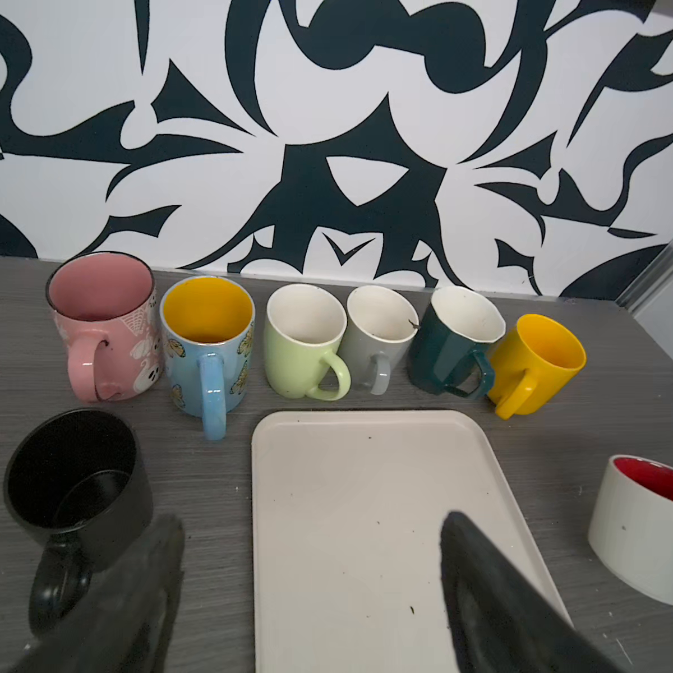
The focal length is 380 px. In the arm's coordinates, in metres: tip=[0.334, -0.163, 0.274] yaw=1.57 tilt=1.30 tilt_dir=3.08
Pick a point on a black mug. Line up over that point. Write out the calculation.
Black mug: at (75, 471)
Spot straight below the gripper: below the picture
Gap right in the picture ≈ -0.148 m
Gap up in the picture ≈ 0.119 m
Picture right, in the arm's axes = (cos(yaw), sin(yaw)) = (cos(1.57), sin(1.57)) = (0.001, 1.000)
Picture up, in the arm's axes = (-sin(yaw), cos(yaw)) = (-1.000, 0.001)
Move = gap right × picture right + gap up × picture up = -0.148 × (0.001, 1.000) + 0.119 × (-1.000, 0.001) = (-0.119, -0.148) m
New position = tip + move = (0.334, -0.163) + (-0.119, -0.148) = (0.215, -0.311) m
Length of the move = √((-0.119)² + (-0.148)²) = 0.190 m
Already lined up (within 0.02 m)? 0.190 ≥ 0.02, so no
